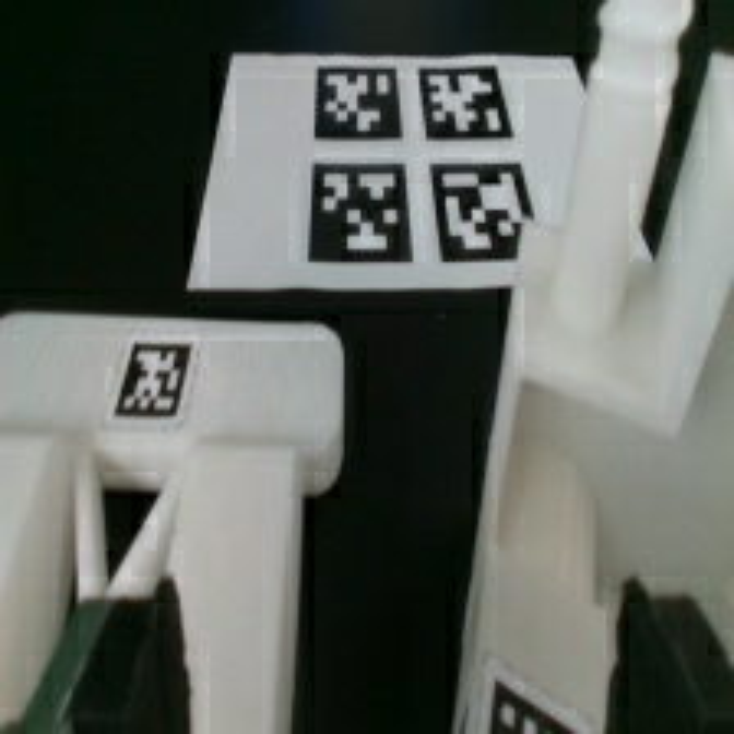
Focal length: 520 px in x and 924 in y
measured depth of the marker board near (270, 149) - 0.277 meters.
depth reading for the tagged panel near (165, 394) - 0.173 meters.
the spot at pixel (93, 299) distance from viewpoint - 0.222 meters.
